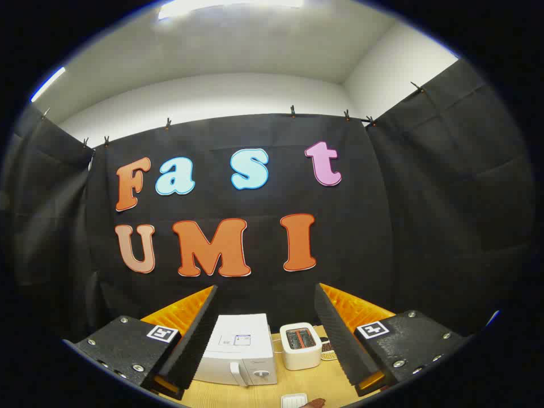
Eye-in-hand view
So how far away from us is the white toaster seen at x=301, y=344 in this picture?
Answer: ~396 millimeters
Q: distance between the spot at pixel x=174, y=125 and the white toaster seen at x=301, y=344?
Answer: ~1308 millimeters
Going by depth from the camera, is the spot at pixel x=214, y=258 the nearer one relative to the spot at pixel x=174, y=125? Answer yes or no.
Answer: yes
what is distance of the spot at pixel x=407, y=290 to the camera
Answer: ~654 millimeters
is the spot at pixel x=393, y=209 closer than 1700 millimeters to the camera
Answer yes or no.
Answer: yes
